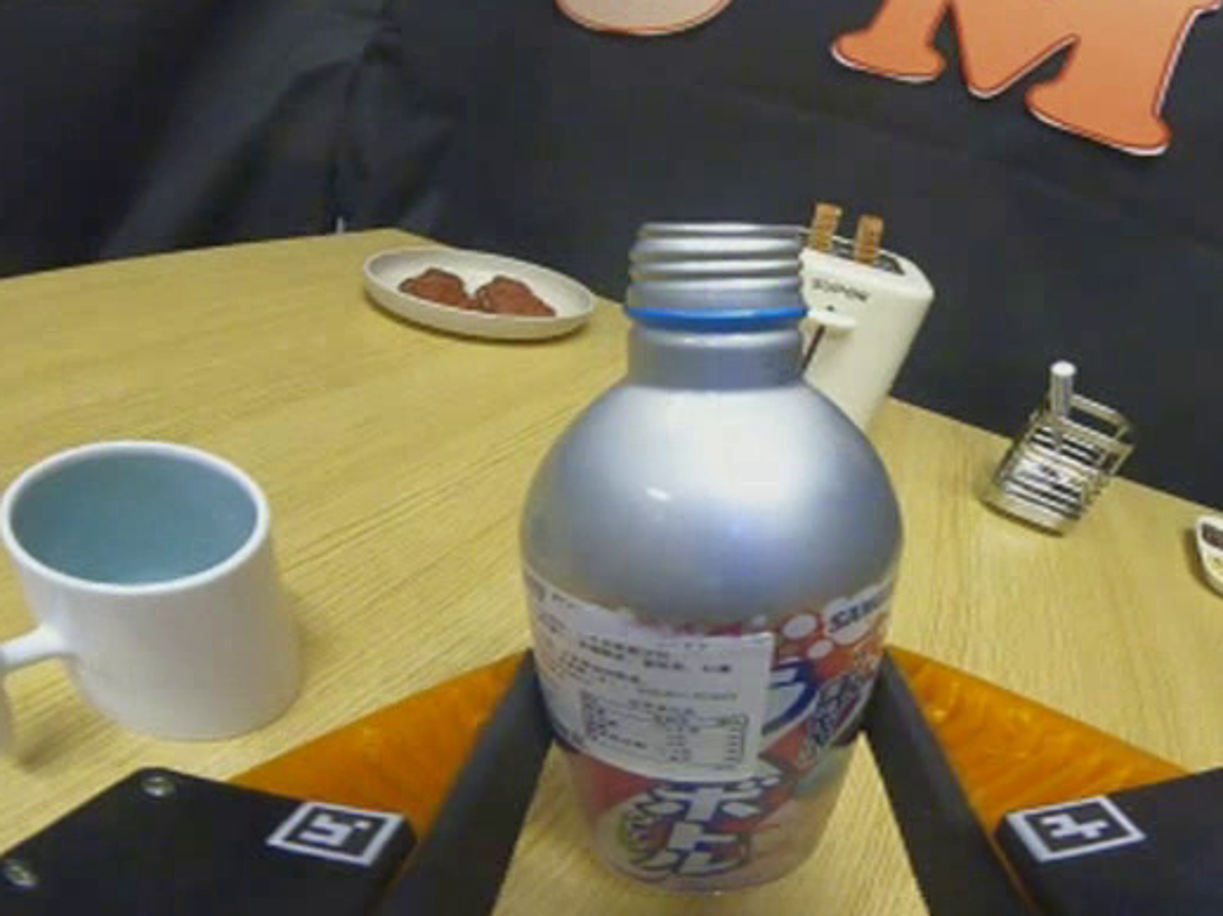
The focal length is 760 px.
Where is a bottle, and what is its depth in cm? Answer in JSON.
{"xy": [711, 555], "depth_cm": 10.6}
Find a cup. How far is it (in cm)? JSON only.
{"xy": [157, 619], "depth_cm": 13.8}
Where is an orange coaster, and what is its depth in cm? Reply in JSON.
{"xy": [1047, 747], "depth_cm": 10.0}
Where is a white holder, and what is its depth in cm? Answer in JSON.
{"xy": [867, 324], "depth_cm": 51.5}
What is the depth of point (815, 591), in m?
0.109
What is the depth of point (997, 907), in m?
0.064
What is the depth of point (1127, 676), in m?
0.338
